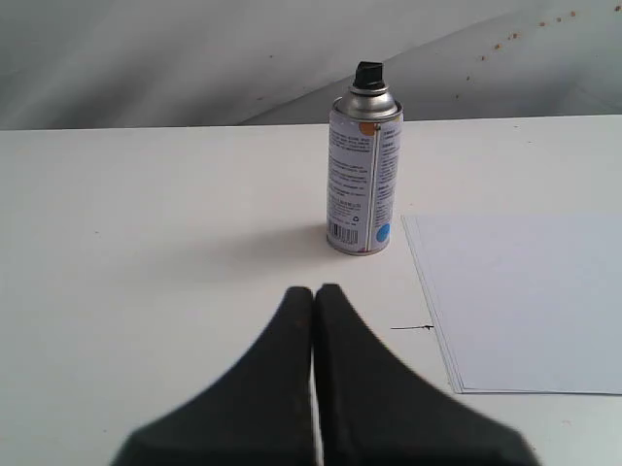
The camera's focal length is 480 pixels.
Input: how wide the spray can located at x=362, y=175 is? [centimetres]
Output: approximately 5.7 cm
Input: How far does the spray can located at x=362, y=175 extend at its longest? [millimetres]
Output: approximately 165 mm
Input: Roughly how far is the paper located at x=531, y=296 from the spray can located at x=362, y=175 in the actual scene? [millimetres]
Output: approximately 166 mm
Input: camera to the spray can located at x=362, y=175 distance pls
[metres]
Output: approximately 0.384 m
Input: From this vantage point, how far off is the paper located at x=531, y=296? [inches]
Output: approximately 15.2 in
